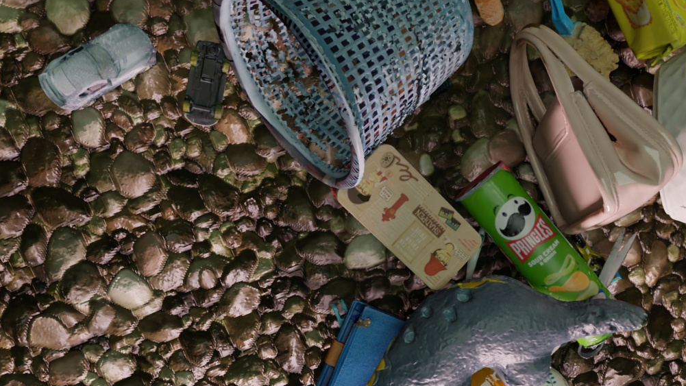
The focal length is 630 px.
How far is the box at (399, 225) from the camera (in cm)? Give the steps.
Edge pixels: (364, 161), (469, 260)
Real span ~ 16.6 cm
Apparent span = sqrt((469 - 364)**2 + (260 - 161)**2) = 144 px
Distance = focal length * real span / apparent span = 630 * 16.6 / 144 = 72.6 cm
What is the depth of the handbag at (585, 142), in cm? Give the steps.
Edge pixels: (515, 37), (664, 186)
Real span ~ 23.1 cm
Apparent span = sqrt((664 - 515)**2 + (186 - 37)**2) = 211 px
Distance = focal length * real span / apparent span = 630 * 23.1 / 211 = 69.0 cm
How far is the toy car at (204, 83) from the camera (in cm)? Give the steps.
Edge pixels: (215, 42), (198, 125)
Real span ~ 9.2 cm
Apparent span = sqrt((215 - 198)**2 + (125 - 42)**2) = 85 px
Distance = focal length * real span / apparent span = 630 * 9.2 / 85 = 68.2 cm
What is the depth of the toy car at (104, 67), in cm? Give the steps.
Edge pixels: (47, 96), (148, 36)
Real span ~ 12.6 cm
Apparent span = sqrt((148 - 47)**2 + (96 - 36)**2) = 117 px
Distance = focal length * real span / apparent span = 630 * 12.6 / 117 = 67.8 cm
